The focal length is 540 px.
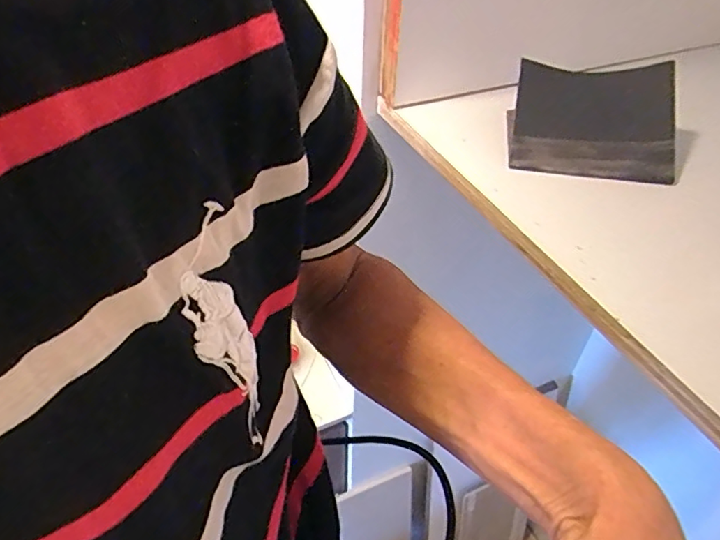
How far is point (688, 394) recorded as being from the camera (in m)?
0.317

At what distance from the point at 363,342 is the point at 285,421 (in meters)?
0.082

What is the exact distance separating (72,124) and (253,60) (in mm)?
77

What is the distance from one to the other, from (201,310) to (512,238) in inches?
12.01

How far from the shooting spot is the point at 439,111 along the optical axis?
0.552 meters

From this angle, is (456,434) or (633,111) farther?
(633,111)

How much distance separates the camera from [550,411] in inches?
9.24

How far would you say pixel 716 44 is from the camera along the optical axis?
712 mm

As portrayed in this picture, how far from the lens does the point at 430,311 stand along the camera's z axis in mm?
312

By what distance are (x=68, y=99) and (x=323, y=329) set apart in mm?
227

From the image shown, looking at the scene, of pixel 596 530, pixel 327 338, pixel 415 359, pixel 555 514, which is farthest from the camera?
pixel 327 338

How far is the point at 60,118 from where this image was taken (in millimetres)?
133

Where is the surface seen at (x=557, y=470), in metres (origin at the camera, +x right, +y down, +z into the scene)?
(0.081, 0.082, 0.220)

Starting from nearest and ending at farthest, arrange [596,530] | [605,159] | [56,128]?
1. [56,128]
2. [596,530]
3. [605,159]

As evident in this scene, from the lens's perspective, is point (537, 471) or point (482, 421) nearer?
point (537, 471)

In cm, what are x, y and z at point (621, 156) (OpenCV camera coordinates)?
(23.4, -10.1, 48.0)

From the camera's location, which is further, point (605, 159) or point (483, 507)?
point (483, 507)

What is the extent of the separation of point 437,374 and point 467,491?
1209mm

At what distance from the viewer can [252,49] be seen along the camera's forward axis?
0.628ft

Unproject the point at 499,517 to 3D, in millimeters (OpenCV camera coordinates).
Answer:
(446, 788, 1711)

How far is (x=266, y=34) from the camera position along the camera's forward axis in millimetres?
194

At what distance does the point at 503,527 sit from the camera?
1718 mm

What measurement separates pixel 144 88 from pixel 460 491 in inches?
54.92
